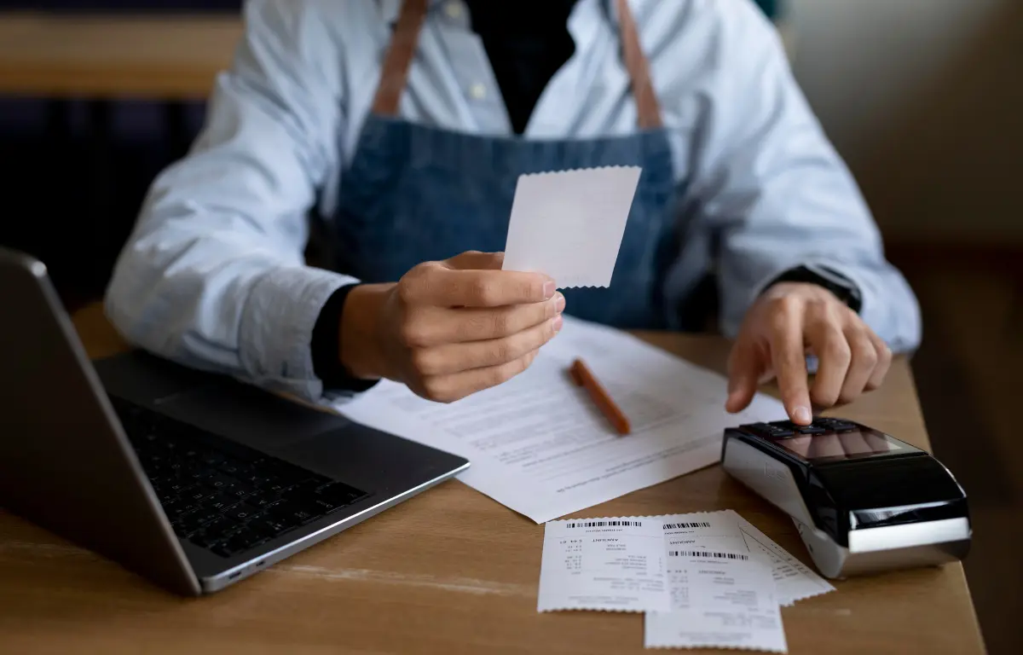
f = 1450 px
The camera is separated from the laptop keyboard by 77.3 cm.
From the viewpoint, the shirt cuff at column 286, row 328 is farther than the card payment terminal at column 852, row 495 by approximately 18.7 cm.
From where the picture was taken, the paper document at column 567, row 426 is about 87.7 cm away.
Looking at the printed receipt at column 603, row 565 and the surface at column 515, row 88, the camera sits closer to the printed receipt at column 603, row 565.
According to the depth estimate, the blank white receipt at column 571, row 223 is 75.7 cm from the camera.
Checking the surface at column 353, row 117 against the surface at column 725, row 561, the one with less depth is the surface at column 725, row 561.
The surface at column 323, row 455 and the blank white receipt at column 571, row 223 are 19.7 cm apart.
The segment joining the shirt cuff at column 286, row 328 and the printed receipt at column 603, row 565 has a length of 27.9 cm.
